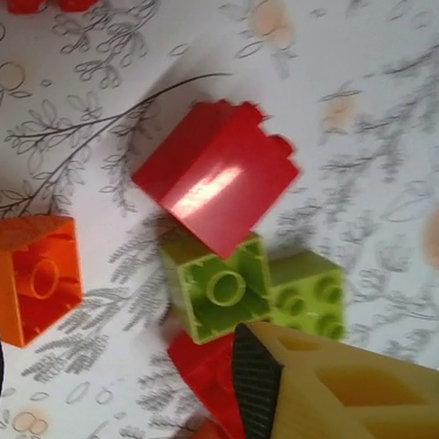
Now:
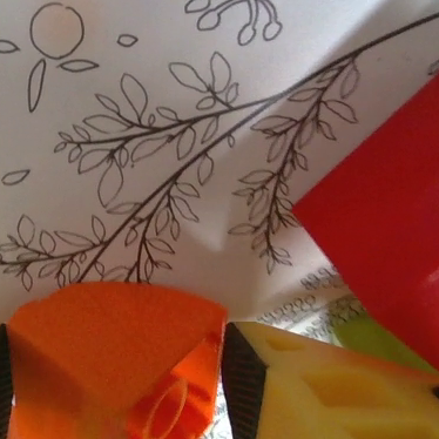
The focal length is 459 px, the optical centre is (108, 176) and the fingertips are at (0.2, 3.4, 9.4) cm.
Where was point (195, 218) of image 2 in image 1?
[82, 182]
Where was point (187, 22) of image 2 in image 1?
[75, 76]
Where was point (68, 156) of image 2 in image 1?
[12, 144]
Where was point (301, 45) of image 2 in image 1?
[130, 90]
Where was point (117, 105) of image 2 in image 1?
[40, 116]
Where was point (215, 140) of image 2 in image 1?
[91, 137]
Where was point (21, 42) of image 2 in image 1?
out of view
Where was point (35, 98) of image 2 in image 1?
out of view
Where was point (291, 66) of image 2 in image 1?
[126, 100]
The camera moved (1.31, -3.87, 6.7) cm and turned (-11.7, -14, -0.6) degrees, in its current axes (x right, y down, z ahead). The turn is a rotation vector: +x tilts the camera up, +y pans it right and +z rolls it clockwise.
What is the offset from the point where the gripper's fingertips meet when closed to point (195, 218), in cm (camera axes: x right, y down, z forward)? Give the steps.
Same point in image 1: (82, 182)
Lens distortion: small
With the camera's turn undone = (82, 182) rotated by (11.7, 14, 0.6) degrees = (197, 86)
Parallax in y = 86 - 218 = -132 px
Pixels from centre = 86 - 176 = -90 px
Depth = (focal length * move down - pixels from centre * move ahead) / parallax = (459 * (-3.87) - (-90) * 6.7) / (-132) = (-1776.33 - (-603)) / (-132) = -1173.33 / (-132) = 8.9 cm
Right of the camera = (x - centre x) * depth / focal length = (195 - 108) * 8.9 / 459 = 1.7 cm
Down from the camera = (y - centre y) * depth / focal length = (218 - 176) * 8.9 / 459 = 0.8 cm
Offset = (right, down, depth) - fingertips = (1.7, 0.8, 8.9) - (0.2, 3.4, 9.4) = (1.5, -2.6, -0.5) cm
Would closing now pinch that exact spot? no
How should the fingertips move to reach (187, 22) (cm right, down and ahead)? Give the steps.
Same point in image 1: (75, 76)
Lens distortion: small
With the camera's turn undone = (75, 76) rotated by (11.7, 14, 0.6) degrees = (192, -31)
Parallax in y = -31 - 22 = -53 px
Pixels from centre = -31 - 176 = -207 px
Depth = (focal length * move down - pixels from centre * move ahead) / parallax = (459 * (-3.87) - (-207) * 6.7) / (-53) = (-1776.33 - (-1386.9)) / (-53) = -389.43 / (-53) = 7.3 cm
Right of the camera = (x - centre x) * depth / focal length = (187 - 108) * 7.3 / 459 = 1.3 cm
Down from the camera = (y - centre y) * depth / focal length = (22 - 176) * 7.3 / 459 = -2.4 cm
Offset = (right, down, depth) - fingertips = (1.3, -2.4, 7.3) - (0.2, 3.4, 9.4) = (1.1, -5.8, -2.1) cm
Would closing now pinch that exact spot? no
